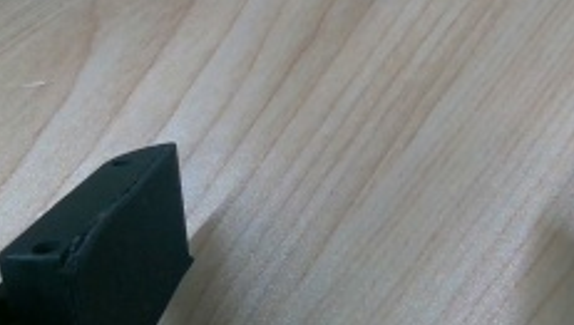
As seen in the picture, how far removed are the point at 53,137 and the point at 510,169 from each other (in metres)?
0.096

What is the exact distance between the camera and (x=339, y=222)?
105mm

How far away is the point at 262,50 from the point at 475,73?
0.049 m

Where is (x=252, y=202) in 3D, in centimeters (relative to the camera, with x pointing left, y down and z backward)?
(0.7, 0.8, -10.9)

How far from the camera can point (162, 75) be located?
0.411 feet

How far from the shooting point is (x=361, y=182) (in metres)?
0.108

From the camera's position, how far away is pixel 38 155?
4.68 inches

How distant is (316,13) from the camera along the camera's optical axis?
0.425 feet

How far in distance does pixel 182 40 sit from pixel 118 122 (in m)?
0.025

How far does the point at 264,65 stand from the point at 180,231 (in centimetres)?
4.8

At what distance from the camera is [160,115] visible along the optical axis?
120mm

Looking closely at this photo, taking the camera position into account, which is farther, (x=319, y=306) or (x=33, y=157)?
(x=33, y=157)

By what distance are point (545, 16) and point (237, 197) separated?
84 millimetres

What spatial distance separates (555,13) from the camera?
123 millimetres

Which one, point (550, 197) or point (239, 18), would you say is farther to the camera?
point (239, 18)

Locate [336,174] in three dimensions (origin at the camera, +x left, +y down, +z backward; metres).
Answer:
(-0.010, 0.003, -0.110)

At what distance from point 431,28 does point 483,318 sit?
0.067 m

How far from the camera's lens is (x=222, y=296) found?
0.101 m

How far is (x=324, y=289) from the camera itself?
0.326 ft

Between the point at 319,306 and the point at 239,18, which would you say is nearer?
the point at 319,306

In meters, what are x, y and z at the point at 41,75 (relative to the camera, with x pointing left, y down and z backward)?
(0.055, -0.020, -0.129)
